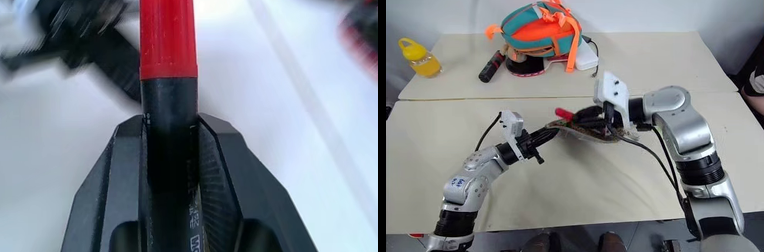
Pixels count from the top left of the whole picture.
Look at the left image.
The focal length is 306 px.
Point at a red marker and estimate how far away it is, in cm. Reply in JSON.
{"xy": [168, 29], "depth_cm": 9.2}
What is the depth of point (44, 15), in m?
0.174
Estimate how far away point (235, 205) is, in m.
0.061
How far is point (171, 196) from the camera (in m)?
0.090
